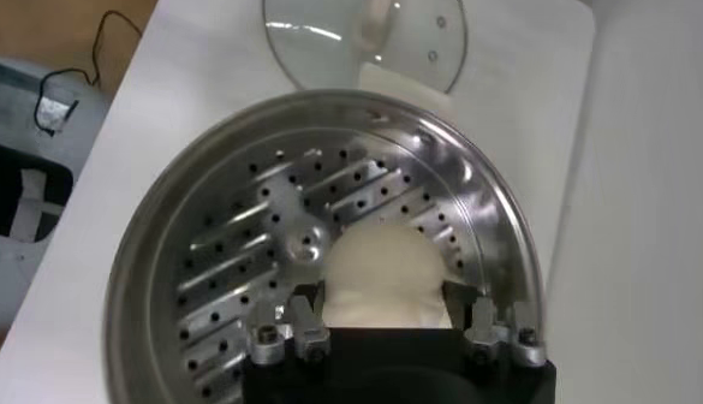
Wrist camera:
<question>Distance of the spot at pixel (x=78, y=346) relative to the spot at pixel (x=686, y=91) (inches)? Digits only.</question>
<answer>28.5</answer>
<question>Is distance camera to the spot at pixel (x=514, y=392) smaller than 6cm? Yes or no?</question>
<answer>no</answer>
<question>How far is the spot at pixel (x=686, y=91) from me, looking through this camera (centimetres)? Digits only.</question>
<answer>43.8</answer>
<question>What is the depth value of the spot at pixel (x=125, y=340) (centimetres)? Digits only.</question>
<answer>24.2</answer>
